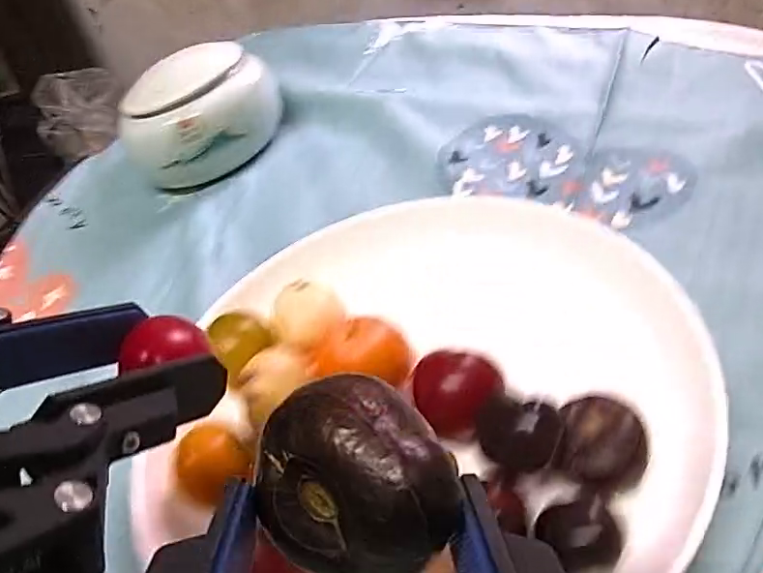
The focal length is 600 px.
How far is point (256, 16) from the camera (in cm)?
113.1
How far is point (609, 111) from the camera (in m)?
0.37
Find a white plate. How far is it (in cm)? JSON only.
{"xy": [570, 306], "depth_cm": 26.8}
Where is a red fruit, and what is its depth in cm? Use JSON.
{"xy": [161, 341], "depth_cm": 15.8}
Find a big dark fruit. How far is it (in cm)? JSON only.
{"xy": [355, 480], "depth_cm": 10.5}
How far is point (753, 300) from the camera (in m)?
0.25
